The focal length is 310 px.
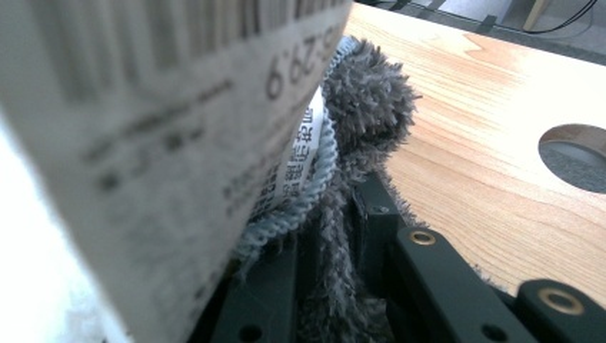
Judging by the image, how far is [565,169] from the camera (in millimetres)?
177

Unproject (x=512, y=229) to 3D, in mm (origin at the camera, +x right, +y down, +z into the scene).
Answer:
(109, 30, 160)

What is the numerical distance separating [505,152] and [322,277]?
165mm

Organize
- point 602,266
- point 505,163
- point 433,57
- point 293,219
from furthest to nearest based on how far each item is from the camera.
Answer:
point 433,57 → point 505,163 → point 602,266 → point 293,219

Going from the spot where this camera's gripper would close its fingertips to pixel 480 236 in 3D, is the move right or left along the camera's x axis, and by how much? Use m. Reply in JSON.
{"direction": "right", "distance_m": 0.084}

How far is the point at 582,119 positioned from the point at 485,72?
6.6 centimetres

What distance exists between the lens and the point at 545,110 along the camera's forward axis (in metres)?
0.199

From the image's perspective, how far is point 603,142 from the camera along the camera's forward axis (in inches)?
7.23

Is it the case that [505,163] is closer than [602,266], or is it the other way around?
[602,266]

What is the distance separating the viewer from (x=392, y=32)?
0.269 meters

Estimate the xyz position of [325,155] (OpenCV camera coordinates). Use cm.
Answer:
(0.5, -0.4, 7.4)

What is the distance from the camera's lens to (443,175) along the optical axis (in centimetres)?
18.3

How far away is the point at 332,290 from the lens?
0.251 feet

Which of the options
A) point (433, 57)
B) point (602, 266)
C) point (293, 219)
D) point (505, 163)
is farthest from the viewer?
point (433, 57)

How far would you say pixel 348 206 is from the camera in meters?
0.084

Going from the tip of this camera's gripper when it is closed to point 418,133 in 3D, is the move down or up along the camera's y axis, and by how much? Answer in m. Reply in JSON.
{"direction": "up", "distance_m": 0.031}

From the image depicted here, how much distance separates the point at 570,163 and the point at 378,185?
0.163 m

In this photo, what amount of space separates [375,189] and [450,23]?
58.76 inches

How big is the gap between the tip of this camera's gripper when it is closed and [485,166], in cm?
12.2

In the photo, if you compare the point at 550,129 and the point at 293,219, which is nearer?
the point at 293,219

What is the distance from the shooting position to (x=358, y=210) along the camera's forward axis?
0.264ft

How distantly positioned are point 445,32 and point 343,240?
249mm

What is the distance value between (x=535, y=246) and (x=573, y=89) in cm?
12.4

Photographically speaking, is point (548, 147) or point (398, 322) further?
point (548, 147)

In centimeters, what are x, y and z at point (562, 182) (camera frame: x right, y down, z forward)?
(14.4, 0.6, 17.0)

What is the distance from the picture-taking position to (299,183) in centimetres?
7.3

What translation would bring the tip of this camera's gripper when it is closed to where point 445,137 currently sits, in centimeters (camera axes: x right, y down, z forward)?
(8.3, -2.8, 8.6)
